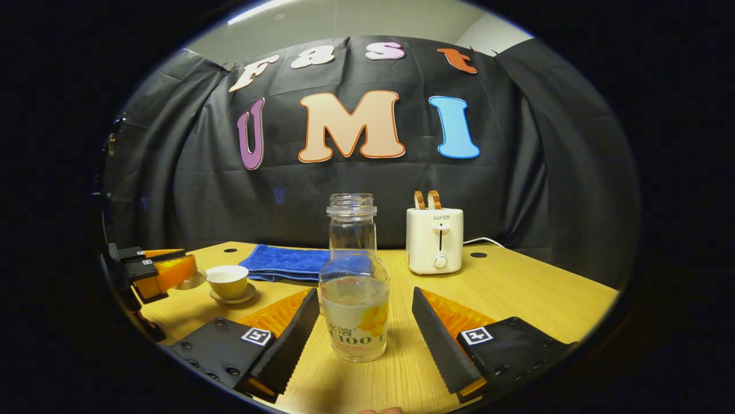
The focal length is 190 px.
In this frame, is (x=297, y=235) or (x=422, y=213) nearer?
(x=422, y=213)

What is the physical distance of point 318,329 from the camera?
0.674 ft

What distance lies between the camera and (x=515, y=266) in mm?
350

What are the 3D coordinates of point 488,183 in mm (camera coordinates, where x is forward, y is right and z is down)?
(557, 432, -114)

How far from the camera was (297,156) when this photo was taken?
0.614 meters

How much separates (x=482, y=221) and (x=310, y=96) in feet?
2.777

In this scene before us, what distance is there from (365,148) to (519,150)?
2.070 ft

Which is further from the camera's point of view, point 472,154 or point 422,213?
point 472,154

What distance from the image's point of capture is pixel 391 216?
616mm

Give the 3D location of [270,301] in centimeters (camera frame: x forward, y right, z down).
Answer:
(26.1, -17.9, 18.4)

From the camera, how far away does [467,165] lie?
22.17 inches

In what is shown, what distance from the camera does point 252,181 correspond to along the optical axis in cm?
64.9

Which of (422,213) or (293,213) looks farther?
(293,213)

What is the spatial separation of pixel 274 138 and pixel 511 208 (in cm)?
97.9

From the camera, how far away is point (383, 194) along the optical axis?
60.7cm

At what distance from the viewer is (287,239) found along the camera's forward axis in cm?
67.1

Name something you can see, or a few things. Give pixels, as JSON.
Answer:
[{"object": "wooden table", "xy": [534, 293]}]

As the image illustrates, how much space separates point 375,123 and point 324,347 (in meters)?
0.684
